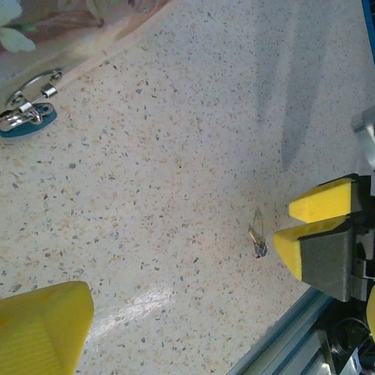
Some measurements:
In the left-right direction, how far is the padlock located at (26, 117) from the fingers? No need to be exact. Tell me briefly.
77 mm to the left, roughly.

Moving forward 30 mm along where it's aimed, does the hand stay short of the padlock located at (26, 117)? (Y/N)
Y

Seen from my wrist camera, is the padlock located at (26, 117) above or below my line, and how far? No need to be exact. Tell me briefly.
Should be 45 mm up.

